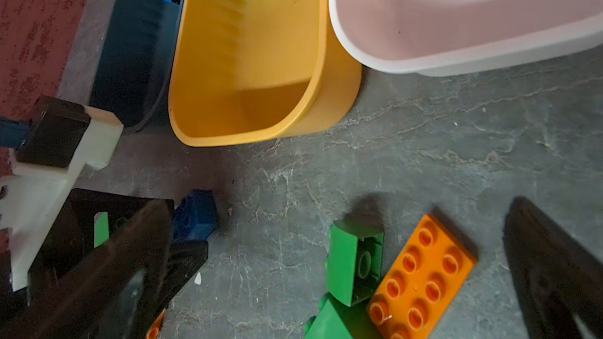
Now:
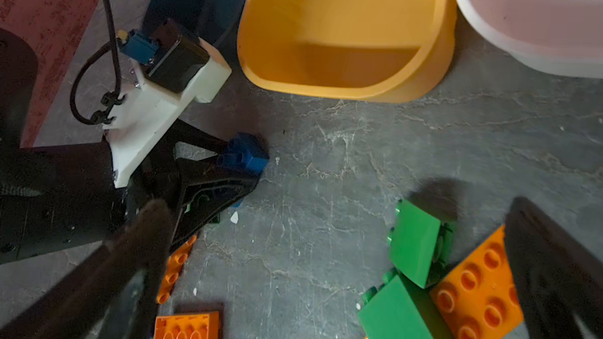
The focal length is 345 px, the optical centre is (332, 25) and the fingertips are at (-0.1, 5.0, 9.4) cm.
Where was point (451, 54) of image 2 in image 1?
[359, 75]
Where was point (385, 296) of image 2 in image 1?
[320, 322]
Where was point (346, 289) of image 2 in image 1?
[300, 325]
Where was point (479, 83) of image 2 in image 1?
[388, 96]
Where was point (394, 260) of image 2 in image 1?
[328, 284]
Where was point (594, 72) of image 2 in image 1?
[472, 68]
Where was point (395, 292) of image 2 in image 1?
[327, 316]
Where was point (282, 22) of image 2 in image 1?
[215, 75]
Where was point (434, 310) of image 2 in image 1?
[369, 325]
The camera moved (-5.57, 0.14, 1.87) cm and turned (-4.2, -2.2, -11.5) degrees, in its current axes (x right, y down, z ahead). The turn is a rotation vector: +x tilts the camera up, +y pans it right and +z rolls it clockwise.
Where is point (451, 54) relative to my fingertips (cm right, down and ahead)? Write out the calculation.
In image 1: (359, 75)
Lens distortion: small
With the camera's turn undone = (359, 75) rotated by (4.2, 2.2, 11.5) degrees = (364, 55)
Parallax in x = 364 - 451 = -87 px
Pixels from centre = 364 - 332 = 32 px
Depth = (focal length * move right - pixels from centre * move ahead) / parallax = (345 * (-5.57) - 32 * 1.87) / (-87) = (-1921.65 - 59.84) / (-87) = -1981.49 / (-87) = 22.8 cm
Right of the camera = (x - centre x) * depth / focal length = (451 - 332) * 22.8 / 345 = 7.9 cm
Down from the camera = (y - centre y) * depth / focal length = (54 - 25) * 22.8 / 345 = 1.9 cm
From the fingertips = (right, down, depth) - fingertips = (7.9, 1.9, 22.8) - (-0.1, 5.0, 9.4) = (8.0, -3.1, 13.4) cm
Would the fingertips close on that exact spot? no
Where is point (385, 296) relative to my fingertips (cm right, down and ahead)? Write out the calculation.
In image 1: (320, 322)
Lens distortion: small
With the camera's turn undone = (320, 322) rotated by (4.2, 2.2, 11.5) degrees = (280, 273)
Parallax in x = 280 - 385 = -105 px
Pixels from centre = 280 - 332 = -52 px
Depth = (focal length * move right - pixels from centre * move ahead) / parallax = (345 * (-5.57) - (-52) * 1.87) / (-105) = (-1921.65 - (-97.24)) / (-105) = -1824.41 / (-105) = 17.4 cm
Right of the camera ≈ 2.7 cm
Down from the camera ≈ 12.9 cm
From the fingertips = (right, down, depth) - fingertips = (2.7, 12.9, 17.4) - (-0.1, 5.0, 9.4) = (2.8, 7.9, 8.0) cm
Would the fingertips close on that exact spot? no
